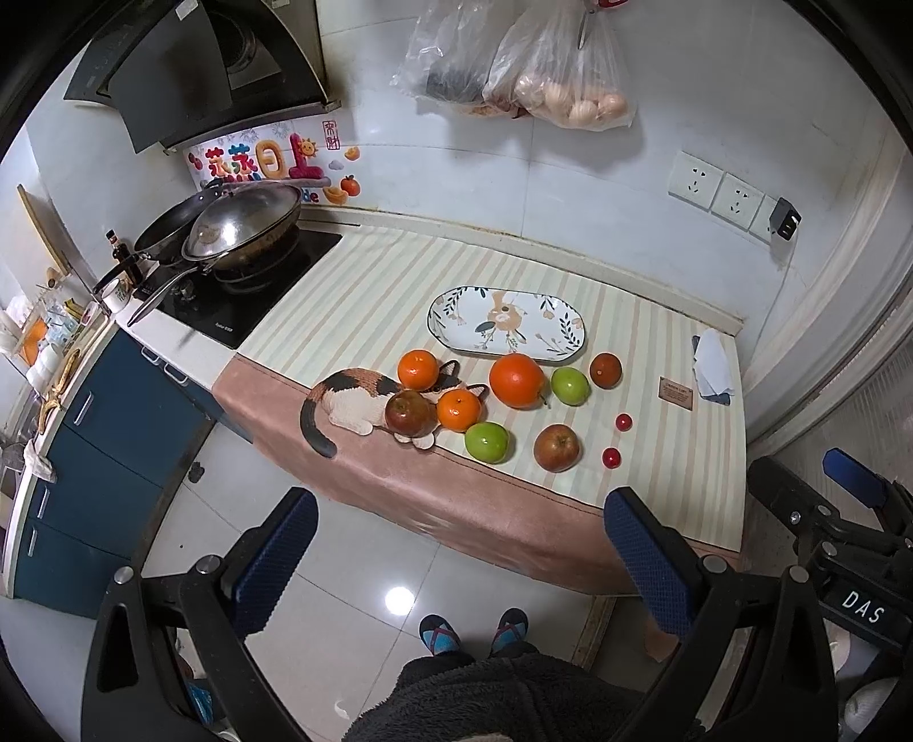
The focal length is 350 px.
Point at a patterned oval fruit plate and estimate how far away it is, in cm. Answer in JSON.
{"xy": [483, 320], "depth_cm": 60.8}
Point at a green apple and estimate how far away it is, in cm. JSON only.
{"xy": [486, 439], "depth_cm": 44.8}
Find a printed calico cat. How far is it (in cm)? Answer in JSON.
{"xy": [353, 398], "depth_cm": 53.2}
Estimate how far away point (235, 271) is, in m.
0.627
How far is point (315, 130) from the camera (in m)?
0.609
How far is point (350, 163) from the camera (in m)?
0.673
